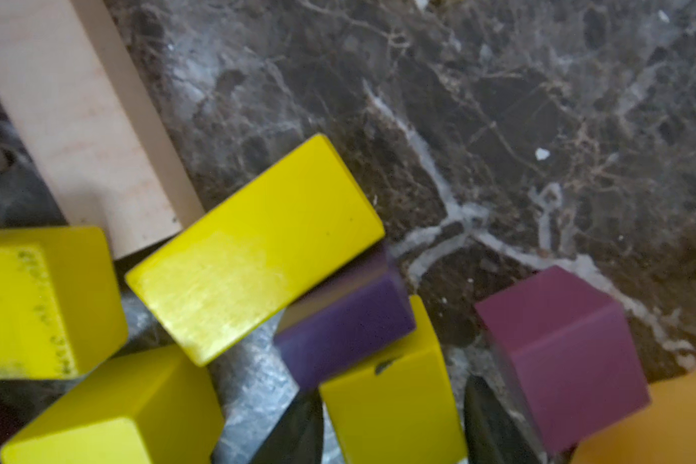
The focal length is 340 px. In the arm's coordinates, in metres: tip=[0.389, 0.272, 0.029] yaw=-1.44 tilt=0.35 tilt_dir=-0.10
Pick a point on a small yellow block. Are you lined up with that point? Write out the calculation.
Small yellow block: pixel (392, 426)
Where the gripper would land: (394, 396)
Offset right in the picture: about -0.001 m
Offset up in the picture: about 0.005 m, ignoring height (the point only appears below the landing spot because of the viewpoint)
Picture right, in the arm's axes = (cos(yaw), sin(yaw)) = (cos(-1.44), sin(-1.44)) = (0.130, -0.991)
Picture up, in the arm's axes = (-sin(yaw), cos(yaw)) = (0.991, 0.130)
Move = offset right * picture right + offset up * picture up = -0.001 * (0.130, -0.991) + 0.005 * (0.991, 0.130) = (0.005, 0.002) m
Goal = tip + move = (0.389, 0.272) + (0.005, 0.002) = (0.394, 0.274) m
Length of the move = sqrt(0.005^2 + 0.002^2) = 0.005 m
Lined up (within 0.02 m)? 0.005 < 0.02, so yes
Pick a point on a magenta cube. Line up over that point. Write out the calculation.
Magenta cube: pixel (563, 349)
Where the gripper would land: (394, 396)
Offset right in the picture: about 0.040 m
Offset up in the picture: about 0.020 m
Picture right, in the arm's axes = (cos(yaw), sin(yaw)) = (cos(-1.44), sin(-1.44)) = (0.130, -0.991)
Picture up, in the arm's axes = (-sin(yaw), cos(yaw)) = (0.991, 0.130)
Move = offset right * picture right + offset up * picture up = 0.040 * (0.130, -0.991) + 0.020 * (0.991, 0.130) = (0.025, -0.037) m
Goal = tip + move = (0.389, 0.272) + (0.025, -0.037) = (0.414, 0.235) m
Length of the move = sqrt(0.025^2 + (-0.037)^2) = 0.045 m
Lined up to begin with (within 0.02 m)? 0.045 >= 0.02, so no
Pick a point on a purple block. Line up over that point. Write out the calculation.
Purple block: pixel (345, 327)
Where the gripper would land: (394, 396)
Offset right in the picture: about -0.012 m
Offset up in the picture: about 0.028 m
Picture right, in the arm's axes = (cos(yaw), sin(yaw)) = (cos(-1.44), sin(-1.44)) = (0.130, -0.991)
Picture up, in the arm's axes = (-sin(yaw), cos(yaw)) = (0.991, 0.130)
Move = offset right * picture right + offset up * picture up = -0.012 * (0.130, -0.991) + 0.028 * (0.991, 0.130) = (0.026, 0.016) m
Goal = tip + move = (0.389, 0.272) + (0.026, 0.016) = (0.415, 0.288) m
Length of the move = sqrt(0.026^2 + 0.016^2) = 0.031 m
Lined up to begin with (within 0.02 m)? 0.031 >= 0.02, so no
